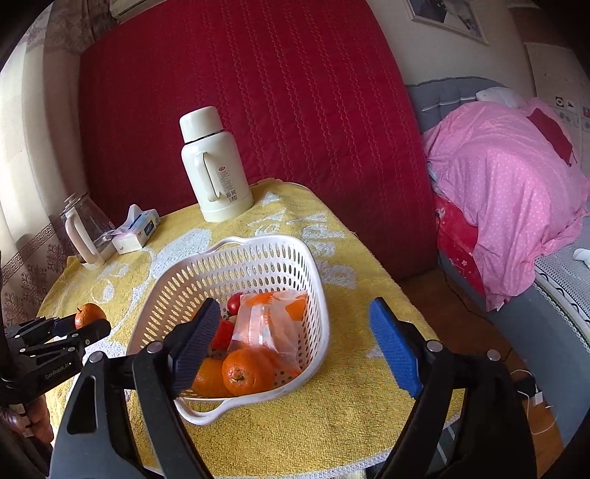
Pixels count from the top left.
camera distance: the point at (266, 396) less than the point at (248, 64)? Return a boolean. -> true
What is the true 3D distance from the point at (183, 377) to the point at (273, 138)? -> 96.3 cm
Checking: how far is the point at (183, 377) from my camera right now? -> 6.7 cm
